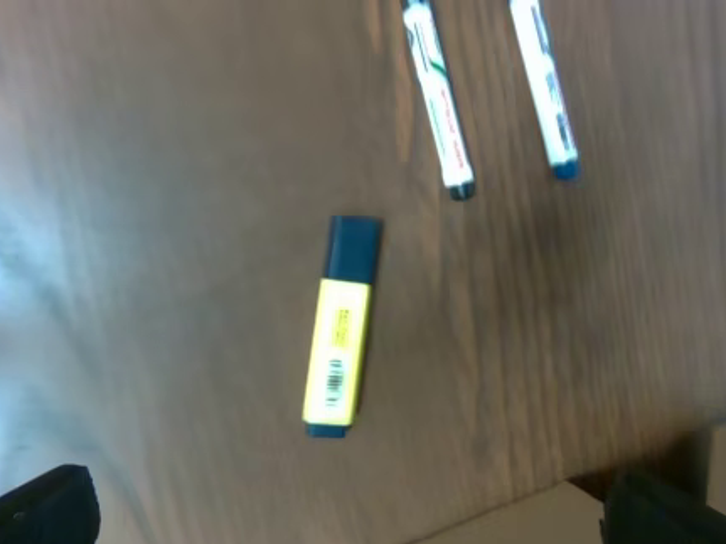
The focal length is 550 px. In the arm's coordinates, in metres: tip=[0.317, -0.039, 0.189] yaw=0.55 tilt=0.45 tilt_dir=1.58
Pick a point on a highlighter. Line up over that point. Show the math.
Highlighter: pixel (332, 389)
Going straight down, the gripper lands at: (251, 339)
Gap right in the picture ≈ 0.040 m
Gap up in the picture ≈ -0.025 m
Picture right, in the arm's axes = (cos(yaw), sin(yaw)) = (cos(0.55), sin(0.55)) = (0.853, 0.523)
Picture up, in the arm's axes = (-sin(yaw), cos(yaw)) = (-0.523, 0.853)
Move = gap right × picture right + gap up × picture up = 0.040 × (0.853, 0.523) + (-0.025) × (-0.523, 0.853) = (0.047, 0.000) m
Target = tip + move = (0.317, -0.039) + (0.047, 0.000) = (0.364, -0.039) m
Distance to move = √(0.047² + 0.000²) = 0.047 m
Lined up already (within 0.02 m)? 0.047 ≥ 0.02, so no
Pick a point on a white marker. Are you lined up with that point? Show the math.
White marker: pixel (430, 64)
Going straight down, the gripper lands at: (251, 339)
Gap right in the picture ≈ 0.091 m
Gap up in the picture ≈ 0.145 m
Picture right, in the arm's axes = (cos(yaw), sin(yaw)) = (cos(0.55), sin(0.55)) = (0.853, 0.523)
Picture up, in the arm's axes = (-sin(yaw), cos(yaw)) = (-0.523, 0.853)
Move = gap right × picture right + gap up × picture up = 0.091 × (0.853, 0.523) + 0.145 × (-0.523, 0.853) = (0.002, 0.171) m
Target = tip + move = (0.317, -0.039) + (0.002, 0.171) = (0.319, 0.132) m
Distance to move = √(0.002² + 0.171²) = 0.171 m
Lined up (within 0.02 m)? 0.171 ≥ 0.02, so no
